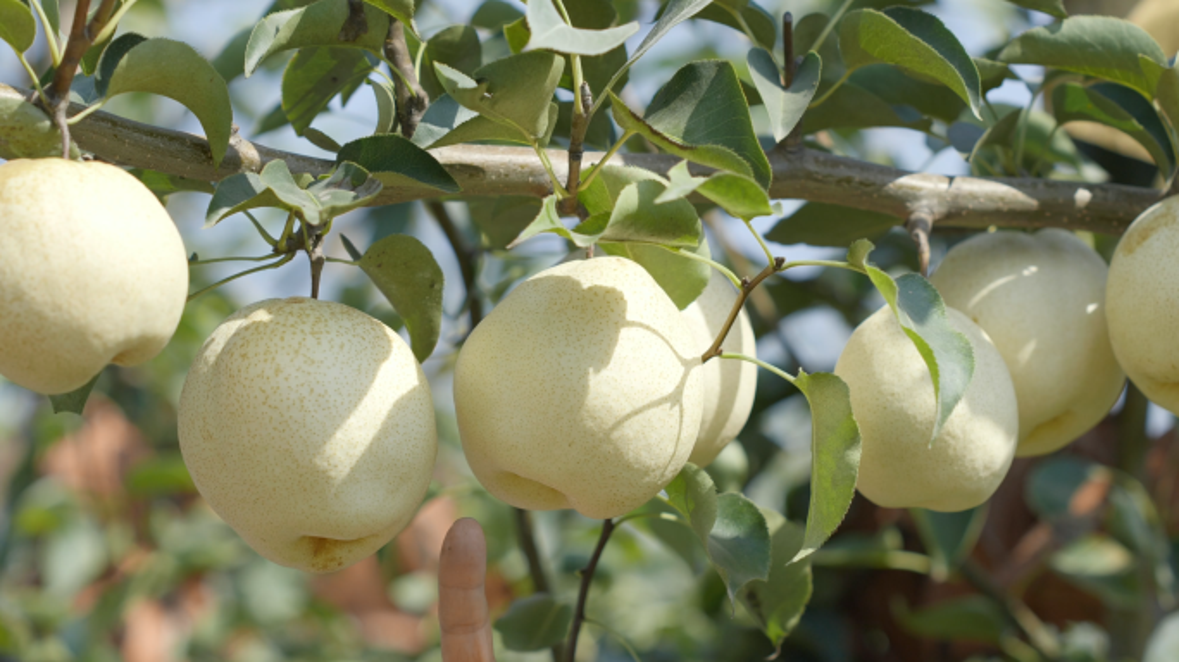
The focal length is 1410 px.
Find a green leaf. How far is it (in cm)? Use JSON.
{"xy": [924, 331], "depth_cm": 46.1}
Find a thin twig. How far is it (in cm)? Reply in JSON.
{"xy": [405, 80], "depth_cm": 53.8}
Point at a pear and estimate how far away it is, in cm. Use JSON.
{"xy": [307, 430], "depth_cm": 44.9}
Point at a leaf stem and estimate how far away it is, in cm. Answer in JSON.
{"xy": [240, 274], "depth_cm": 49.4}
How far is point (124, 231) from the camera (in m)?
0.422
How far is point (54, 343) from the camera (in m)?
0.413
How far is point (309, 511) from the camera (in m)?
0.455
